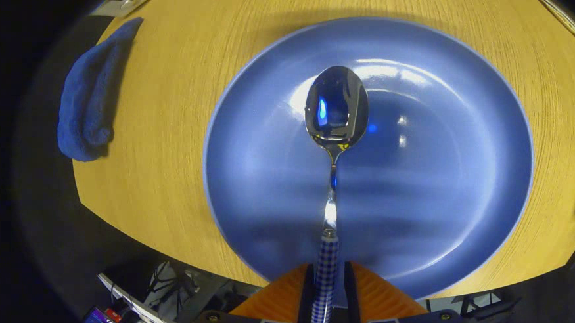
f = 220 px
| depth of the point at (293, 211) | 0.15 m |
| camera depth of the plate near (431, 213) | 0.12 m |
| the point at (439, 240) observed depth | 0.11 m |
